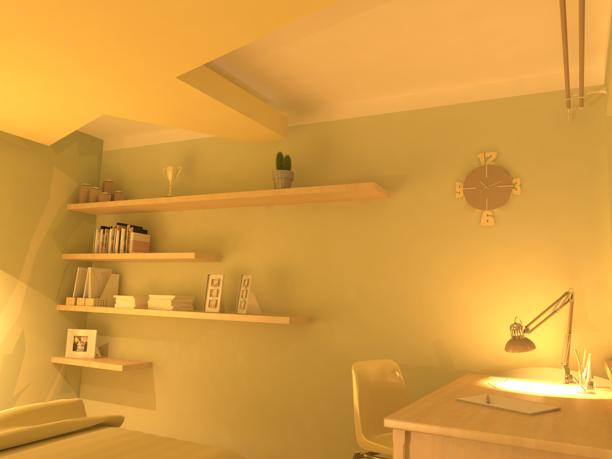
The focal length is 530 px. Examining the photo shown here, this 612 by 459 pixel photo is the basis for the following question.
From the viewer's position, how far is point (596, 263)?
2.77 metres

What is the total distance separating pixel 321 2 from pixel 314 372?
2.29 metres

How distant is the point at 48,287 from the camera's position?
4093 mm

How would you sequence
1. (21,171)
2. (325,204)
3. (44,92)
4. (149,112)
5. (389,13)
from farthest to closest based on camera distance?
(21,171) > (325,204) > (149,112) > (44,92) > (389,13)

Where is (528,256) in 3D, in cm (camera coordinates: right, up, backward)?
(123, -15, -292)

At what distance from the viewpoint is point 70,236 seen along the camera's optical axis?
4287mm

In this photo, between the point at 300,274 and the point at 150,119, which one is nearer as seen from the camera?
the point at 150,119

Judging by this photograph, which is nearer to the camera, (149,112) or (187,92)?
(187,92)

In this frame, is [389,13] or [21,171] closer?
[389,13]

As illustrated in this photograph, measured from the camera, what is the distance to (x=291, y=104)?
3608 mm

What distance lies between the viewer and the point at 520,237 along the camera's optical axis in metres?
2.95

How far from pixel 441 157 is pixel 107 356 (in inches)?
118

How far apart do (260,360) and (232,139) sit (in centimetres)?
163

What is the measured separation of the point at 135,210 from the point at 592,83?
3253 mm

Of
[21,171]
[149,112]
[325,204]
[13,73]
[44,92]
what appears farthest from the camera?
[21,171]

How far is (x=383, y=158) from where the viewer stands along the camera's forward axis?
11.1ft

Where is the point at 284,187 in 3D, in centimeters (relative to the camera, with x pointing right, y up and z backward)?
(-14, 27, -345)

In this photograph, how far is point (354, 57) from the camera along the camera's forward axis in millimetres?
2891

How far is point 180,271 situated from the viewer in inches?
158

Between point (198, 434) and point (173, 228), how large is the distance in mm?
1532

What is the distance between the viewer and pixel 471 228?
10.1 feet

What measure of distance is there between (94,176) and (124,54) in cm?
235

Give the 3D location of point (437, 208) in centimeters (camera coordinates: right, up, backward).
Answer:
(79, 12, -319)
